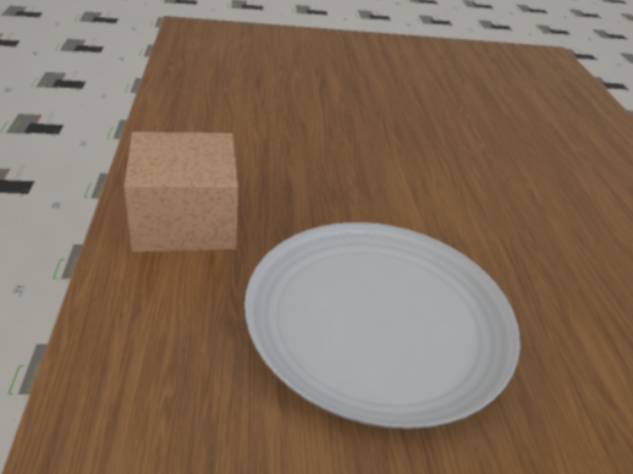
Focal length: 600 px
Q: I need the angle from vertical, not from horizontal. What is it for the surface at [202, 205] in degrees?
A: approximately 0 deg
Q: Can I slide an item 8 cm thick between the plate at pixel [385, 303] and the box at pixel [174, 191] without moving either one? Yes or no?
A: no
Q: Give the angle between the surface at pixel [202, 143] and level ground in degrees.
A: approximately 0 deg
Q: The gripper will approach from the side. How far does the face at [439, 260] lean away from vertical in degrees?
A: approximately 68 deg
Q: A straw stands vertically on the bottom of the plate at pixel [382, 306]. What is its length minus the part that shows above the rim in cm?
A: approximately 2 cm
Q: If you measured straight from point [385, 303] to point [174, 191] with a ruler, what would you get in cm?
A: approximately 25 cm
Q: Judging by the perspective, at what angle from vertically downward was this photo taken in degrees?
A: approximately 51 deg
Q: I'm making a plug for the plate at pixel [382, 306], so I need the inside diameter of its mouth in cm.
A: approximately 27 cm
